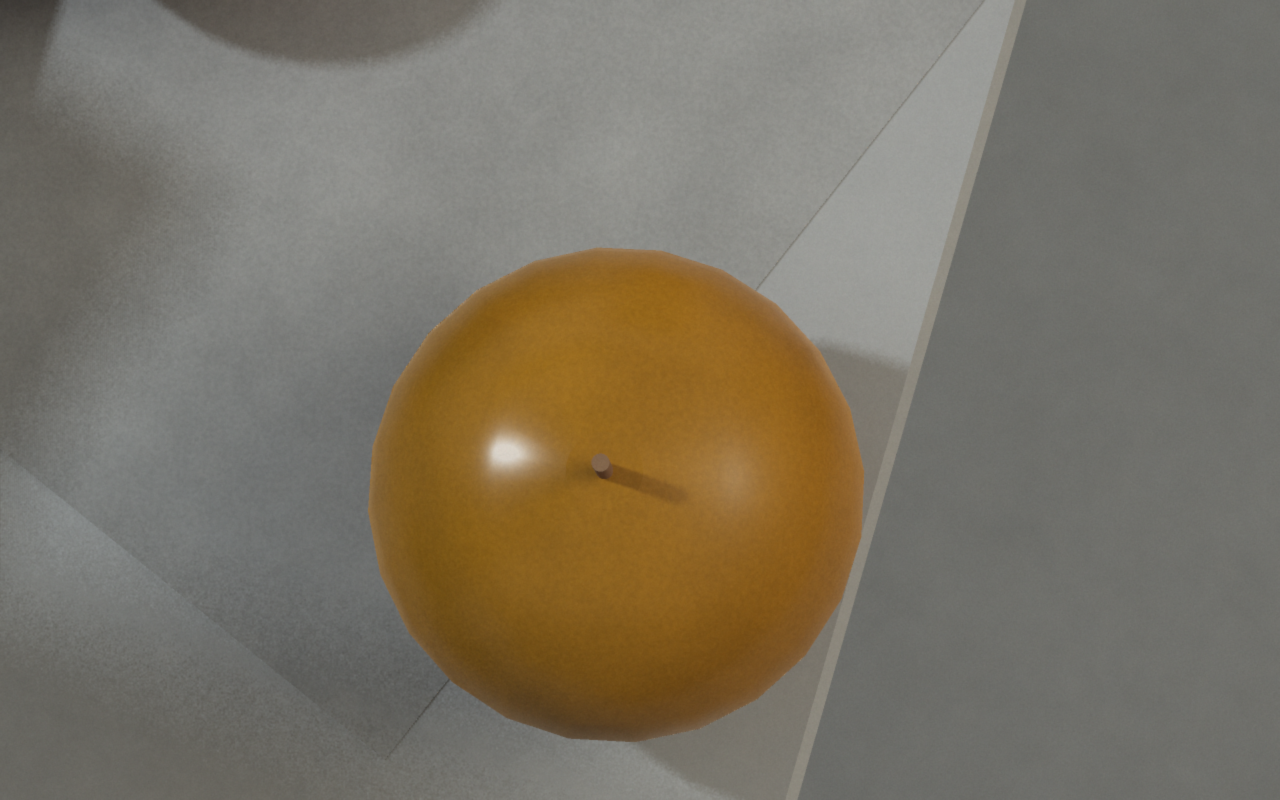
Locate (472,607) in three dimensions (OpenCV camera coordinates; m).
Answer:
(-0.024, 0.030, 0.366)

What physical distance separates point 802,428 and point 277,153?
0.397ft

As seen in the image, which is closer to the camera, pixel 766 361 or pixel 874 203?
pixel 766 361

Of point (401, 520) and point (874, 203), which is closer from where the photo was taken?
point (401, 520)

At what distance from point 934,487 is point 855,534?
98.1 cm

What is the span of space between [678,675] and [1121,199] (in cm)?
104.8

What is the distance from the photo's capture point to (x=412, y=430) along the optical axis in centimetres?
37.2

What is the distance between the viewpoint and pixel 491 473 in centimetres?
36.1

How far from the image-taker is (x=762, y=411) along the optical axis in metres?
0.36

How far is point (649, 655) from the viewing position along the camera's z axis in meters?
0.36

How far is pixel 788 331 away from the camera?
0.38m

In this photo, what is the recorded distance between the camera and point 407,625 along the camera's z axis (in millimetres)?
385

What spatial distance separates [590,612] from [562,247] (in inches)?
3.71

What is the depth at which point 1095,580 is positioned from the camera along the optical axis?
1344 mm

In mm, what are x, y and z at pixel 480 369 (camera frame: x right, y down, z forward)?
(-23, -4, 367)

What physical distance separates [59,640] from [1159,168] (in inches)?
40.59

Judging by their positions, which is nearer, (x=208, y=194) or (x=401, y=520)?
(x=401, y=520)

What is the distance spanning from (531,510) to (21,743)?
0.395 feet

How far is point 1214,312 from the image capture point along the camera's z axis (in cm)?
136.1

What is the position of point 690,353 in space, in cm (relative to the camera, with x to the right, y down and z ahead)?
(0.7, -0.7, 36.5)

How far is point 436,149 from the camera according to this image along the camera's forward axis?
43.8cm
